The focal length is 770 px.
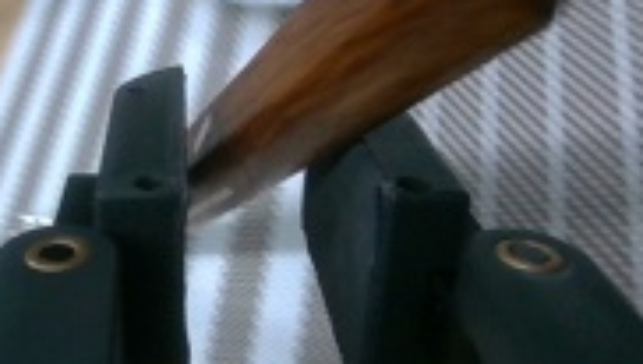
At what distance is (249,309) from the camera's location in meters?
0.176

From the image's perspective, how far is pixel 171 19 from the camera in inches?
9.58

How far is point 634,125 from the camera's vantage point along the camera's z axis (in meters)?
0.155

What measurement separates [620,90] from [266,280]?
0.268 feet

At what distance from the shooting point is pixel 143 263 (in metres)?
0.077

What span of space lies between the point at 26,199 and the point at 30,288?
7.27 inches

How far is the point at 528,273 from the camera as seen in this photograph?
0.239 feet

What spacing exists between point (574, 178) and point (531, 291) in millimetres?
90

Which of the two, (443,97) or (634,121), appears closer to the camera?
(634,121)

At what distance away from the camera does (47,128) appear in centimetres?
24.8

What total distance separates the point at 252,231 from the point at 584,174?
73 millimetres

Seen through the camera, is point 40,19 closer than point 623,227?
No

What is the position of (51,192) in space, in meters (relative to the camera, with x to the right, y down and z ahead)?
(-0.084, 0.004, 0.230)

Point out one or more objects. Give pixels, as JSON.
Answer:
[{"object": "handle", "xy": [415, 15]}]

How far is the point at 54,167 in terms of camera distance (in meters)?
0.236

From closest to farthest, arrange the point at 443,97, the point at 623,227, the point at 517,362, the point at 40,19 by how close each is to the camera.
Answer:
the point at 517,362, the point at 623,227, the point at 443,97, the point at 40,19

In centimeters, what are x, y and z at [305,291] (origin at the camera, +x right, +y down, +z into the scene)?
(-0.4, 2.3, 17.1)

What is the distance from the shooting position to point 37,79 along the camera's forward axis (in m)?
0.267
